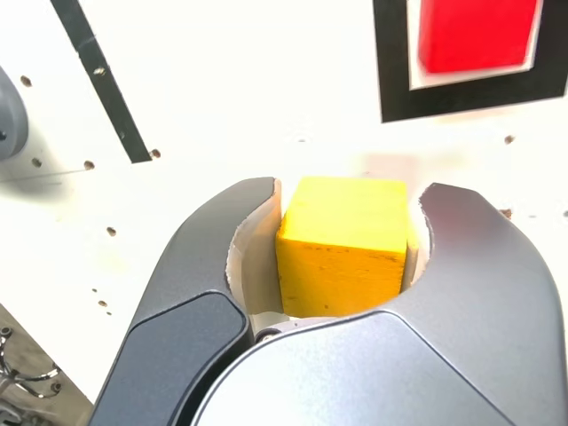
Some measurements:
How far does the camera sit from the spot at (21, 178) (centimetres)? The depth is 30.4 centimetres.
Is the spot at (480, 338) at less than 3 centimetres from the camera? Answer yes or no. no
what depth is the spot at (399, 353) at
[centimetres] Maybe 5.6 centimetres.
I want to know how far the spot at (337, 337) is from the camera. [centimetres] It's 5.9 centimetres away.
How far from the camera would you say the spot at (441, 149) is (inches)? I'd say 8.6 inches.
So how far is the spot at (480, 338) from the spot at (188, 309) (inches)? It comes to 2.1 inches.
